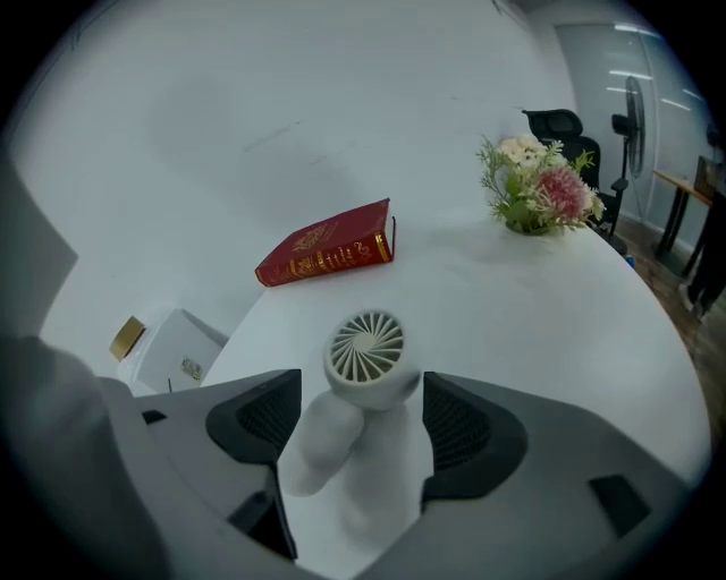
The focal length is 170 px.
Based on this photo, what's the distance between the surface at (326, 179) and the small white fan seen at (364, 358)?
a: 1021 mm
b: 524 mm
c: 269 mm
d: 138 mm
b
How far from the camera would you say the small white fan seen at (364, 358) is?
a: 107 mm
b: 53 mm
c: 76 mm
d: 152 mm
c
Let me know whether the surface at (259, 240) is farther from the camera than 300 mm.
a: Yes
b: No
a
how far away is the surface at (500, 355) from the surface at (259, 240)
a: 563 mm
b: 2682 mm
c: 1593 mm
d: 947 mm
a
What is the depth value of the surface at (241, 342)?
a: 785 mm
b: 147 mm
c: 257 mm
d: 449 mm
c
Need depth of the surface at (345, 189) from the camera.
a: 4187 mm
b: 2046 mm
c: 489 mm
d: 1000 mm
c
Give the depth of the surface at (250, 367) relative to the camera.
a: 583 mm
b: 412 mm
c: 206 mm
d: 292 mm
c
